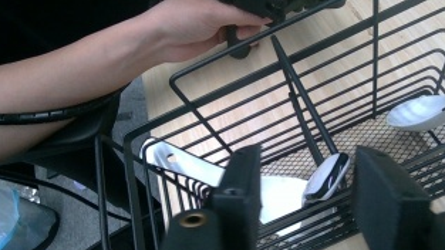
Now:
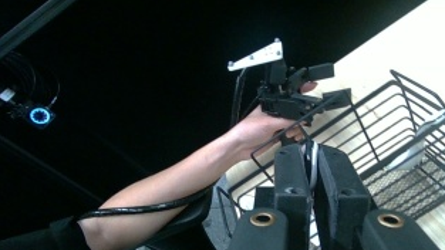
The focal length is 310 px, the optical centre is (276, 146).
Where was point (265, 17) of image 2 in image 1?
out of view
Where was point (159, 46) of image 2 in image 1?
out of view
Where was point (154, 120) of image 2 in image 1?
out of view
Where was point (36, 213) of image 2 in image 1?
out of view
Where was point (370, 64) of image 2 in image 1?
out of view
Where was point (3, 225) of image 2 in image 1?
out of view
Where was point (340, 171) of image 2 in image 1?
on the gripper
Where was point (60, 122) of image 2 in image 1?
out of view
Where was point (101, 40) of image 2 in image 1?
out of view
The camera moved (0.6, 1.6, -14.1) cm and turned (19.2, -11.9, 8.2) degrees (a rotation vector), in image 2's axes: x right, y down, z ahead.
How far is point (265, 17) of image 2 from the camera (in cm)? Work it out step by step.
Match in image 1: out of view, so can't triangulate
Estimated depth: about 108.9 cm
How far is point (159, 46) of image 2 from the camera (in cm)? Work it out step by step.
Match in image 1: out of view, so can't triangulate
Estimated depth: about 107.1 cm
